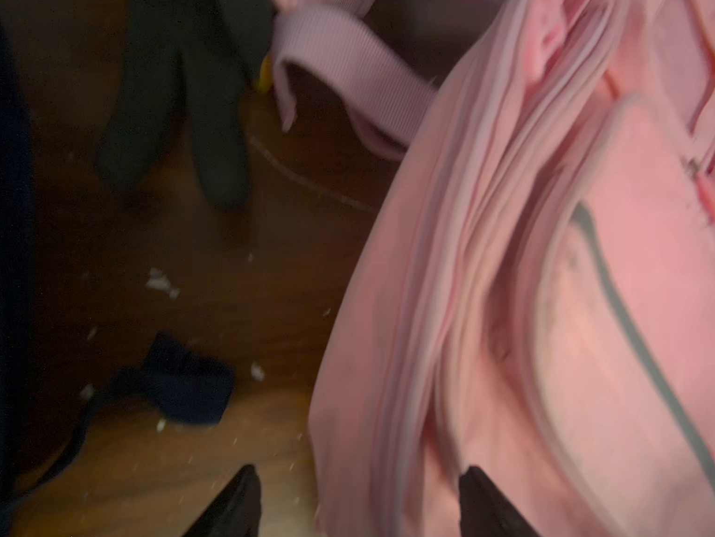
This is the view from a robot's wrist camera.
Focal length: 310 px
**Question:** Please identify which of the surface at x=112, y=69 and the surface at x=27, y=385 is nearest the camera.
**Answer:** surface at x=27, y=385

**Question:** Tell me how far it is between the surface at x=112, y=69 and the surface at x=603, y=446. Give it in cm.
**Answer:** 26.5

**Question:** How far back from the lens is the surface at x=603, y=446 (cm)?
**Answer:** 11.0

